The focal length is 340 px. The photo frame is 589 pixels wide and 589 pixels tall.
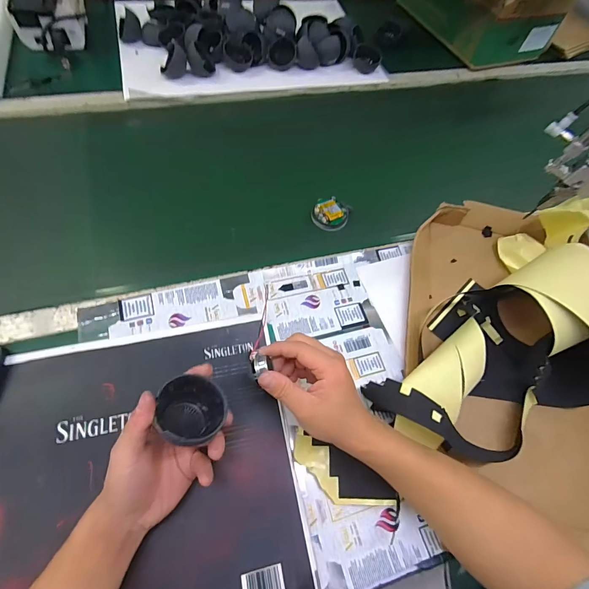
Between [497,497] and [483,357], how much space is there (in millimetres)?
139

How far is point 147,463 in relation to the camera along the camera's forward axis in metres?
0.291

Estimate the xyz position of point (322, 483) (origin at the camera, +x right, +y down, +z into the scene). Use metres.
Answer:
(0.030, 0.203, 0.362)

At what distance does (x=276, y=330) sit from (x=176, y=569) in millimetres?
263

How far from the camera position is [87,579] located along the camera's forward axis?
0.876ft

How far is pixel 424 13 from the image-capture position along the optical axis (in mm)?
844

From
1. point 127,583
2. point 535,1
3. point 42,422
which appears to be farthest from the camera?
point 535,1

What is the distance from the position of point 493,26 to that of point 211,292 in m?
0.833

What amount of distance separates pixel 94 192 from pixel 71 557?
568mm

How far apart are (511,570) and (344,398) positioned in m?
0.202

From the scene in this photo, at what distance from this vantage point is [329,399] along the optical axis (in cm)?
31.9

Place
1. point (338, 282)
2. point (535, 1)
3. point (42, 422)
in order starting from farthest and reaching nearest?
point (535, 1), point (338, 282), point (42, 422)

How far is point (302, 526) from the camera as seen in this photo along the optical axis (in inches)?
13.61

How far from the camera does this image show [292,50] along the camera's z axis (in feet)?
2.285

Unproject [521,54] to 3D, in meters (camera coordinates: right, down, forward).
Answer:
(0.531, -0.560, 0.787)

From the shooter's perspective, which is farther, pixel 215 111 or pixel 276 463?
pixel 215 111

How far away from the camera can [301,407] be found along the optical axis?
1.038 feet

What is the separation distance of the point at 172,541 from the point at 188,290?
0.277m

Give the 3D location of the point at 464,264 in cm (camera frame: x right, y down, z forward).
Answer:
(26.3, -4.7, 52.0)

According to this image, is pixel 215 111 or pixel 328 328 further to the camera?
pixel 215 111

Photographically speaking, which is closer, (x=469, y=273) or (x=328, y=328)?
(x=328, y=328)

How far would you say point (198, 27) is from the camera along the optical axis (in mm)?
660

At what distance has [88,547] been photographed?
271 millimetres
